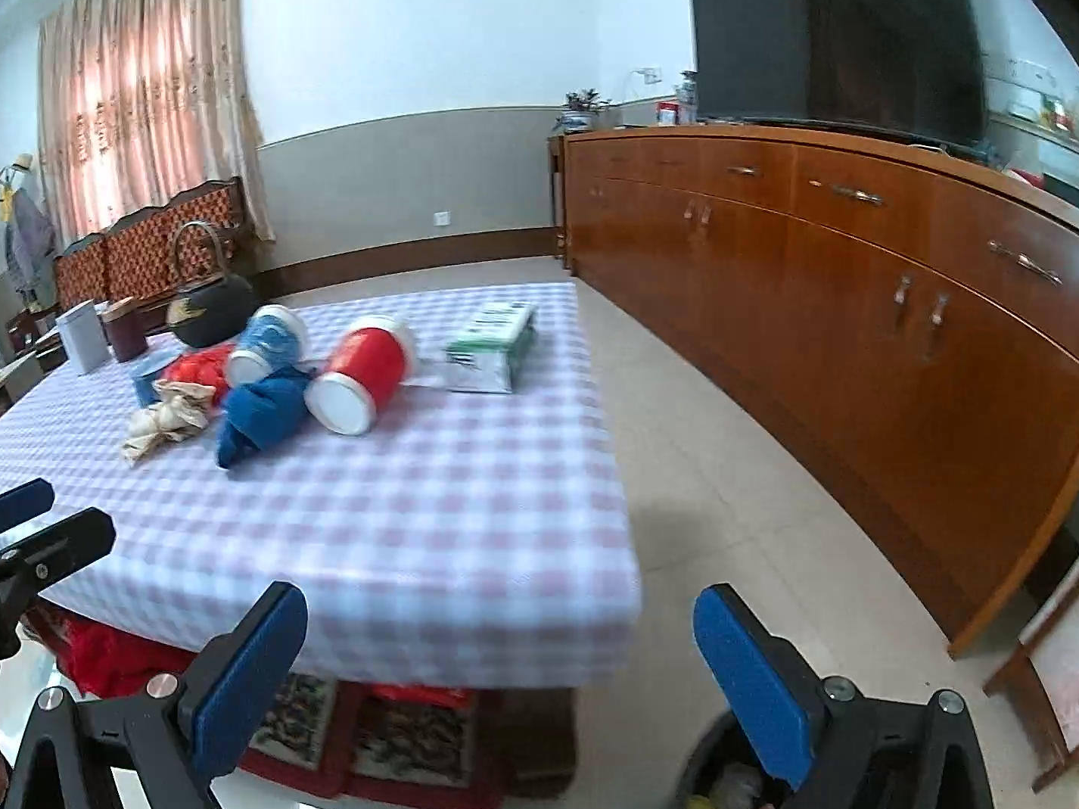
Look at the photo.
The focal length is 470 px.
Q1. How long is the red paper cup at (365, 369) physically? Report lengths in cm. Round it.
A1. 10 cm

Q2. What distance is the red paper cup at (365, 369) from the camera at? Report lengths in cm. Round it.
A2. 32 cm

